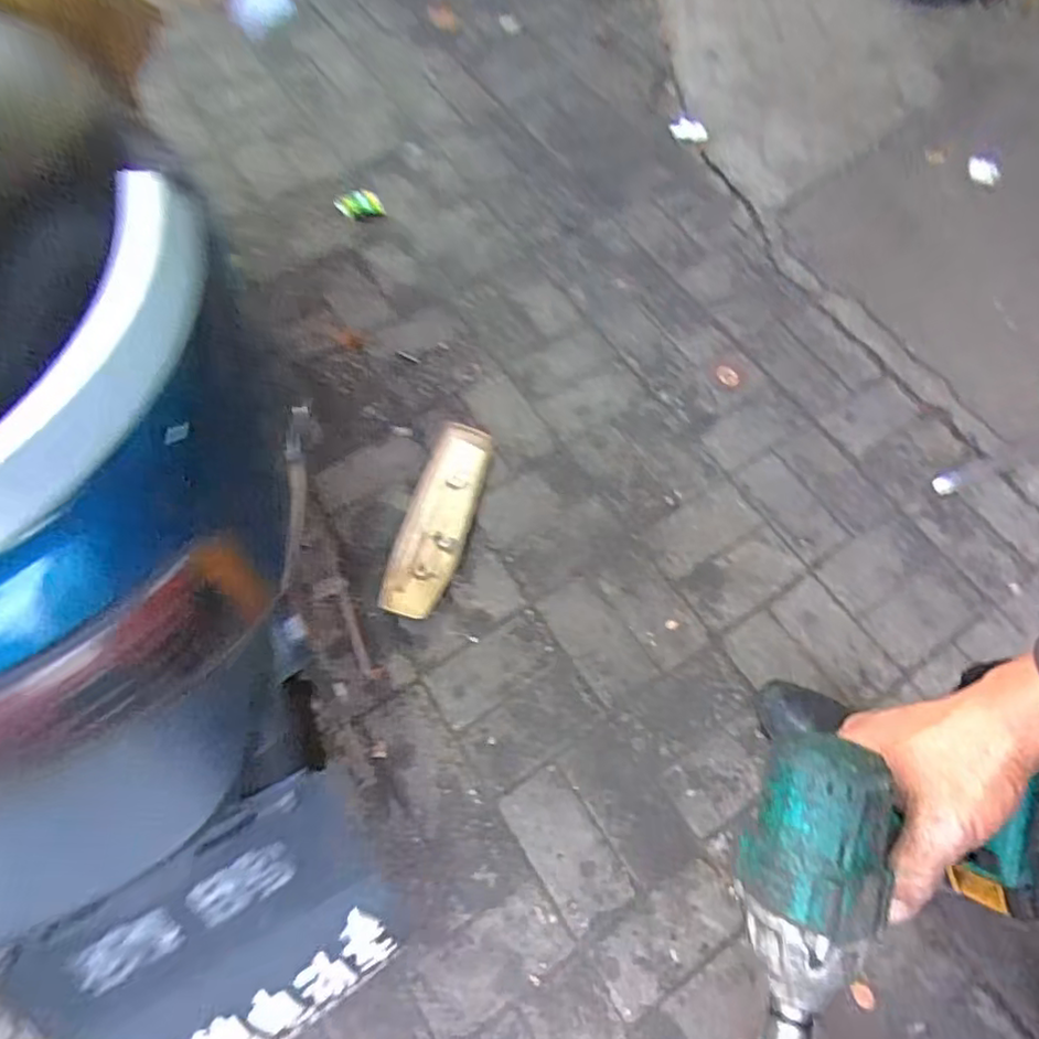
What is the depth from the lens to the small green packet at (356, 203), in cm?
145.5
